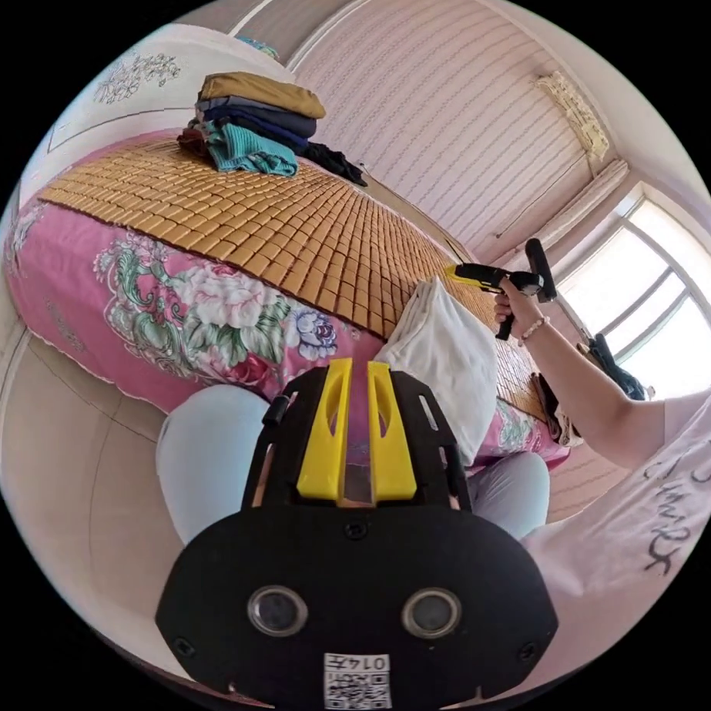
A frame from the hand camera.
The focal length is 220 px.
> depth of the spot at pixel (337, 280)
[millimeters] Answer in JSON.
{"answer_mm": 336}
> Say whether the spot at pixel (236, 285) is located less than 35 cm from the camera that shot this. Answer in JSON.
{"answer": true}
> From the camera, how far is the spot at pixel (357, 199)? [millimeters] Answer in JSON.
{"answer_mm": 759}
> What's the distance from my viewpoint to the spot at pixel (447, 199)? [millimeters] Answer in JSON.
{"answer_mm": 1710}
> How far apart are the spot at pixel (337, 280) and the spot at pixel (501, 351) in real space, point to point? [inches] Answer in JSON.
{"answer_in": 24.0}
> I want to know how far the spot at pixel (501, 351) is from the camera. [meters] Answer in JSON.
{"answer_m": 0.633}
